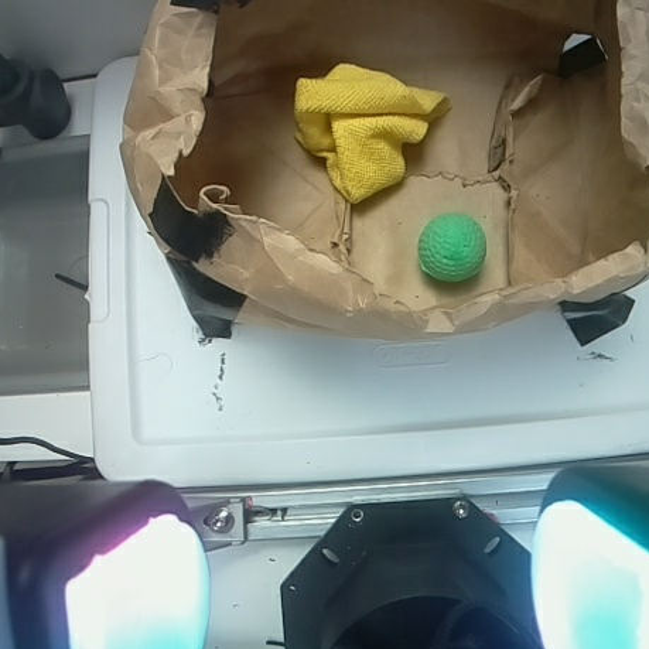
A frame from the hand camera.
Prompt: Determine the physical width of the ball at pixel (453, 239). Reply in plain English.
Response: The real width of the ball at pixel (453, 239) is roughly 3.7 cm.

